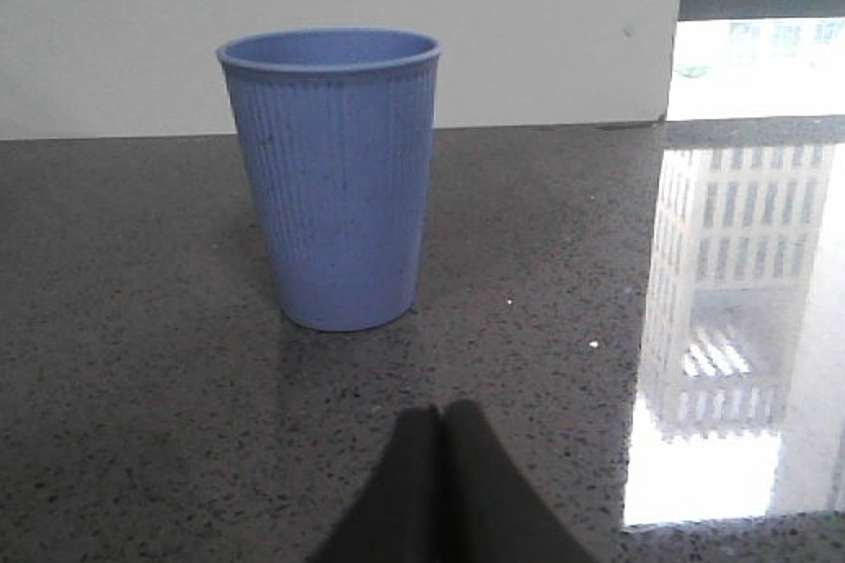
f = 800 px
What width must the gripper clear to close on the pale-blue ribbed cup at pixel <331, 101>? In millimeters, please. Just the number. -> 66
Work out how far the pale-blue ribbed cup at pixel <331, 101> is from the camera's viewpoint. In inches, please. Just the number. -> 10.4
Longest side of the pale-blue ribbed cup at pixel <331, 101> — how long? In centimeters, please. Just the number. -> 12.3
